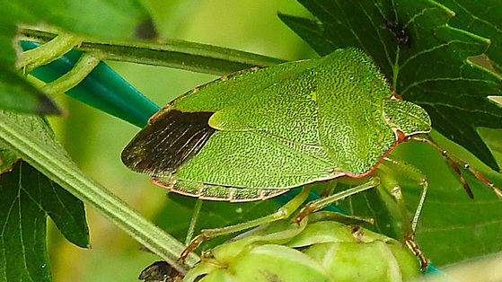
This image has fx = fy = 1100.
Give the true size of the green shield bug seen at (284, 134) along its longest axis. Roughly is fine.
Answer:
12 millimetres
